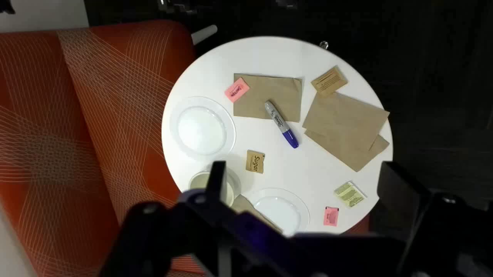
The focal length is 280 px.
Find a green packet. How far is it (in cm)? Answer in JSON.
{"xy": [350, 194], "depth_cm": 74.2}
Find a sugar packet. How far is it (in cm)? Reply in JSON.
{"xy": [254, 161], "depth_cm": 75.7}
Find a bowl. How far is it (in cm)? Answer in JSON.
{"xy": [197, 180], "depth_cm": 79.3}
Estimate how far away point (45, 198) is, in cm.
101.7
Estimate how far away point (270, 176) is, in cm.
76.7
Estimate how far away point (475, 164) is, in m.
1.389
